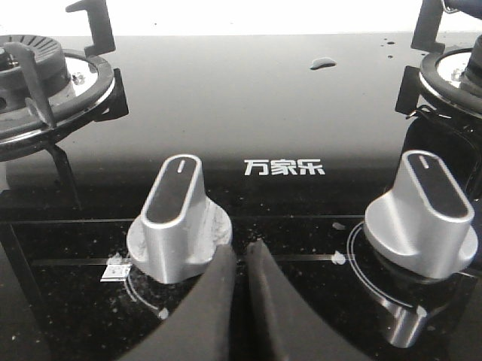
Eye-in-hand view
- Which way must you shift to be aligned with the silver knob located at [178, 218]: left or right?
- left
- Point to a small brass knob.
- can't see any small brass knob
